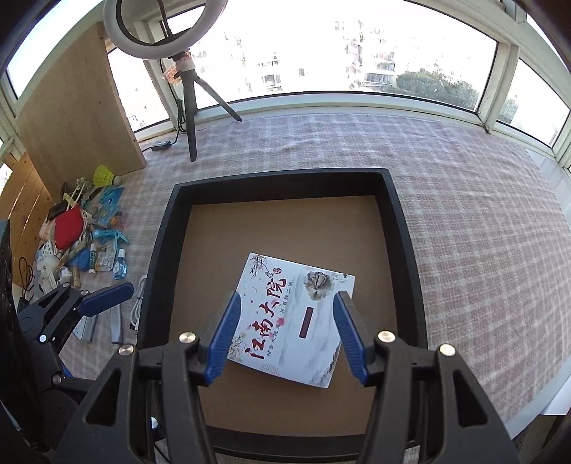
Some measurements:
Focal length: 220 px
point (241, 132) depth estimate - 42 centimeters
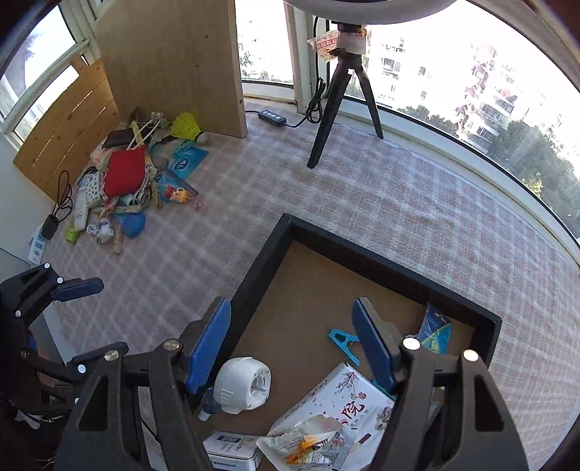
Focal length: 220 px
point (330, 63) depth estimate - 31 centimeters
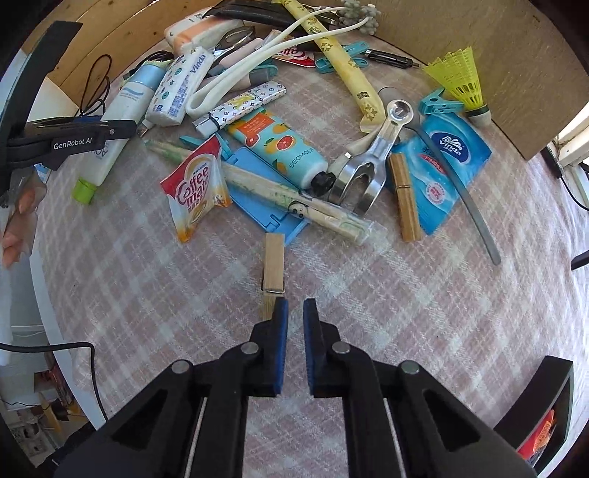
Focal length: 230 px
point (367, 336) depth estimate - 13 centimeters
